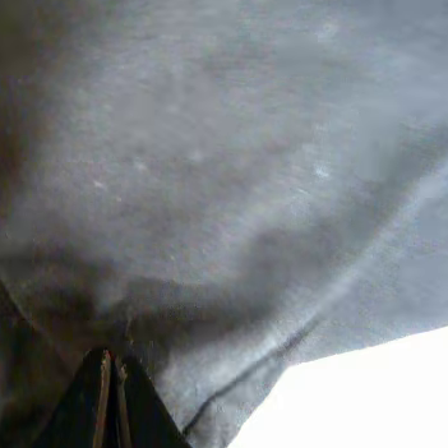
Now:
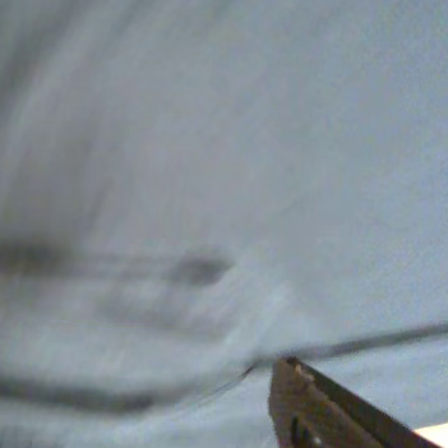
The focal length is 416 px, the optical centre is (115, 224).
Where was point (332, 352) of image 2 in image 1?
out of view
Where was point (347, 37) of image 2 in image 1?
out of view
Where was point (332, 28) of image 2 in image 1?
out of view
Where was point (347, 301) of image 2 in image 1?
out of view
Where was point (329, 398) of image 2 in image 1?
on the gripper
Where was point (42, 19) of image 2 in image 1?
out of view
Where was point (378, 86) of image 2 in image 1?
out of view
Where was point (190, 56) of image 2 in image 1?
out of view
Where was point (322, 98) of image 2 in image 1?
out of view
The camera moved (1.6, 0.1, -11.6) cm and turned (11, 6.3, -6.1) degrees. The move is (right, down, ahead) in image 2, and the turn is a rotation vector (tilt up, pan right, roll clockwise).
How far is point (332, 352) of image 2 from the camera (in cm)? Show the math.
Match in image 1: out of view, so can't triangulate
Estimated depth ≈ 31.1 cm
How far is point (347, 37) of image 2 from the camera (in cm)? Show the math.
Match in image 1: out of view, so can't triangulate
Estimated depth ≈ 22.4 cm
